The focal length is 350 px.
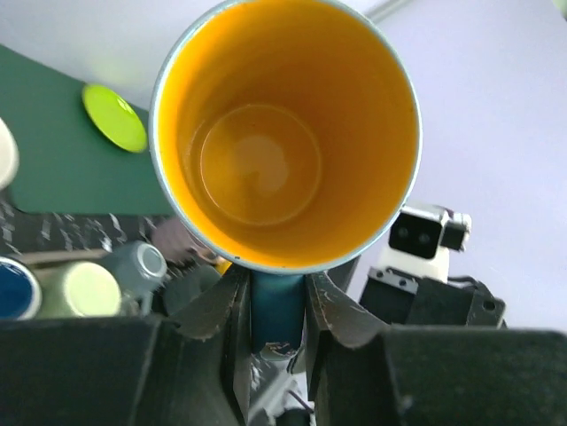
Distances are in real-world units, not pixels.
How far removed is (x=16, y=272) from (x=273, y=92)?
336 mm

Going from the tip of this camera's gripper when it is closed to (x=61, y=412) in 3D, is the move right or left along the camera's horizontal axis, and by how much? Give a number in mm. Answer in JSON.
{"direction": "left", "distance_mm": 17}

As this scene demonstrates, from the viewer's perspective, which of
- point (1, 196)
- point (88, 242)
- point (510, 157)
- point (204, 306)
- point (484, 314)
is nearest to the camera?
point (204, 306)

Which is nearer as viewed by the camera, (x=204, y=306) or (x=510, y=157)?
(x=204, y=306)

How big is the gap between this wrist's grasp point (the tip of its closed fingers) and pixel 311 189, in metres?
0.04

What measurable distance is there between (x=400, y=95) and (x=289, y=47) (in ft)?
0.14

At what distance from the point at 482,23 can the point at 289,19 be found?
88.7 centimetres

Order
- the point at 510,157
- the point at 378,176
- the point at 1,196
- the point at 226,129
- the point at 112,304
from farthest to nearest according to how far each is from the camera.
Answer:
the point at 510,157 > the point at 1,196 > the point at 112,304 > the point at 226,129 > the point at 378,176

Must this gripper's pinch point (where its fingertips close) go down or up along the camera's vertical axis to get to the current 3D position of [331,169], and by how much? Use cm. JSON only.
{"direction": "up", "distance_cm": 4.0}

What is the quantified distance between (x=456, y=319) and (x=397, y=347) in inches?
10.29

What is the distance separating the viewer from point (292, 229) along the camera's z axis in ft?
0.48

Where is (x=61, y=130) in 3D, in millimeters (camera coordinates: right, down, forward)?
(-381, -145, 583)

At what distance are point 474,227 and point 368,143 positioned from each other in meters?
0.78

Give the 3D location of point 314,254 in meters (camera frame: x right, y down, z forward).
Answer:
(0.010, 0.012, 0.113)

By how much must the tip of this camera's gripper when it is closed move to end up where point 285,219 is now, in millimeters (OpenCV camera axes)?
(2, -18, 9)

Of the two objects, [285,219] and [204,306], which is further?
[285,219]

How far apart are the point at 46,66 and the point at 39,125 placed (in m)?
0.15

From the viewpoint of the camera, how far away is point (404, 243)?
1.000 ft

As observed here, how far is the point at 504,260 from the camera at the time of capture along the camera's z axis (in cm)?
77.0

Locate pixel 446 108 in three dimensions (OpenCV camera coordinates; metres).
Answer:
(0.378, -0.250, 0.799)

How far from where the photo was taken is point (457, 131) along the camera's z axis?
0.79 metres

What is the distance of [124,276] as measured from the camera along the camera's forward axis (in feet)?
1.46

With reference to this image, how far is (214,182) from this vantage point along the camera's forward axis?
0.15 m

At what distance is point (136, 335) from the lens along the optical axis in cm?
3.3

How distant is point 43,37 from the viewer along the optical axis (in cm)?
56.9

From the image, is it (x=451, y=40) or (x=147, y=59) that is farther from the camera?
(x=451, y=40)

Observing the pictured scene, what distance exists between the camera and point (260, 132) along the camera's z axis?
0.504ft
